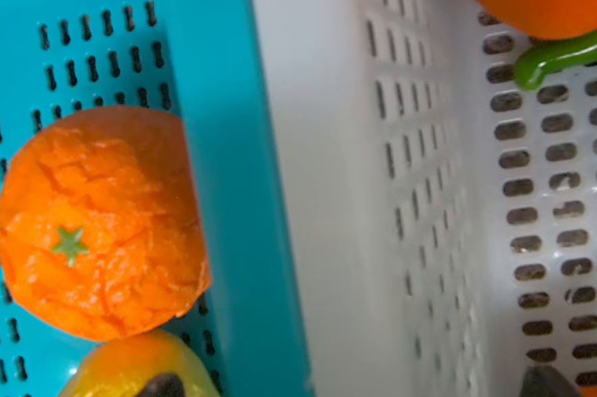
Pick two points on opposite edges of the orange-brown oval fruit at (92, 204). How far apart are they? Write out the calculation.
Physical span ≈ 6.4 cm
Opposite edges: (75, 113), (117, 337)
Apparent span = √((117 − 75)² + (337 − 113)²) = 228 px
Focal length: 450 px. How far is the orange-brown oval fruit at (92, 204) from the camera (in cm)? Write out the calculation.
Distance from the camera = focal length × physical span / apparent span = 450 × 6.4 / 228 = 12.6 cm
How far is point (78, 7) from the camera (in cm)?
17.8
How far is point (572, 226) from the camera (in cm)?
16.0
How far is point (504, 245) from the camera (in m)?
0.164
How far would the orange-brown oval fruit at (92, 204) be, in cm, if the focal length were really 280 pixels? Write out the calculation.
Distance from the camera = focal length × physical span / apparent span = 280 × 6.4 / 228 = 7.9 cm
